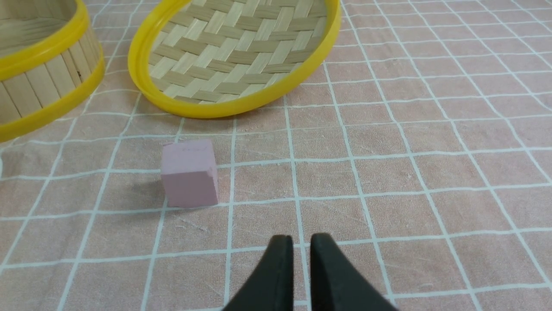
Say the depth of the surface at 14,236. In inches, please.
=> The surface at 14,236 sits about 10.5 inches away.
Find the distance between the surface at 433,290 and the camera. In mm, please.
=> Approximately 228 millimeters.
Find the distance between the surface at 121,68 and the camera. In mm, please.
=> Roughly 432 millimeters.
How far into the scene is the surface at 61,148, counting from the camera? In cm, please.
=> The surface at 61,148 sits about 33.3 centimeters away.
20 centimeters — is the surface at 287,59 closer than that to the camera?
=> No.
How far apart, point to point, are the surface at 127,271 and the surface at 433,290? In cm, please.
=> approx 18.4 centimeters
